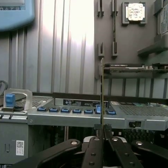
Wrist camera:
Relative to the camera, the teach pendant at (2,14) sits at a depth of 345 mm.
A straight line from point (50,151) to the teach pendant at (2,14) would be 376 mm long.
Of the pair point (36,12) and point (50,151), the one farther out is point (36,12).
